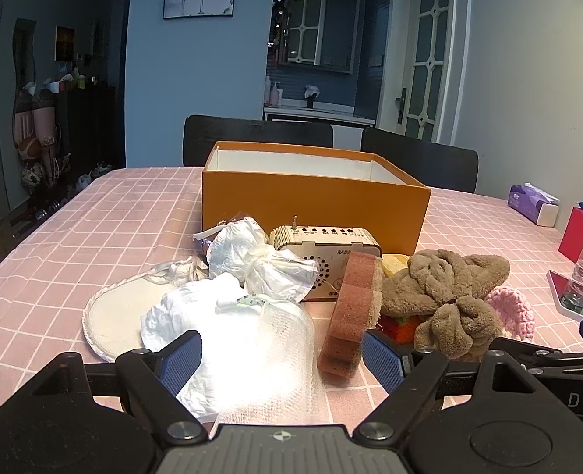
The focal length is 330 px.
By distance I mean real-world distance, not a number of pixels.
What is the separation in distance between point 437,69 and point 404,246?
1634mm

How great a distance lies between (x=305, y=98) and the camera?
2508 mm

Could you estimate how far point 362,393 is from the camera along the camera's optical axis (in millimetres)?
246

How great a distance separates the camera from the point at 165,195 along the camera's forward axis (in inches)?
24.02

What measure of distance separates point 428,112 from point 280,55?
4.226 ft

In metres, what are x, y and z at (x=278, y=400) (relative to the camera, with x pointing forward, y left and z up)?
(0.212, 0.009, -0.115)

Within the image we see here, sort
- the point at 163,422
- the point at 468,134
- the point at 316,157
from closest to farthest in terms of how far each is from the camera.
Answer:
1. the point at 163,422
2. the point at 316,157
3. the point at 468,134

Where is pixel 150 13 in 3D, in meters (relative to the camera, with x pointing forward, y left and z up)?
(1.599, 0.883, 1.452)

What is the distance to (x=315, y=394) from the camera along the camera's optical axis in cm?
24.2

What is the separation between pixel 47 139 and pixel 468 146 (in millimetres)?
3056

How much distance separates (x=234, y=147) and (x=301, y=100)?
222.3cm

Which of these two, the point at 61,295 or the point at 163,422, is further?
the point at 61,295

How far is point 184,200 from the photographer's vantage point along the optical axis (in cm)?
59.4

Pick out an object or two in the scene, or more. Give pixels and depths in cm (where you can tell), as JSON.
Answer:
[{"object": "brown plush towel knot", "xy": [451, 291], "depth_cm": 26.9}, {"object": "brown sponge", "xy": [352, 311], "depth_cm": 23.3}, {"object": "open orange box", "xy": [315, 201], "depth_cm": 39.3}, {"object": "white mesh cloth", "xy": [263, 351]}, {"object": "wooden radio", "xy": [324, 250], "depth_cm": 33.1}]

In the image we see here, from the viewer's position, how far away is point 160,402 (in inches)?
2.65

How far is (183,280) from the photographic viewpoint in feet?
1.098

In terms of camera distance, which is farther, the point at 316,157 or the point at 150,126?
the point at 150,126

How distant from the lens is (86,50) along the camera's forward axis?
280.1 centimetres
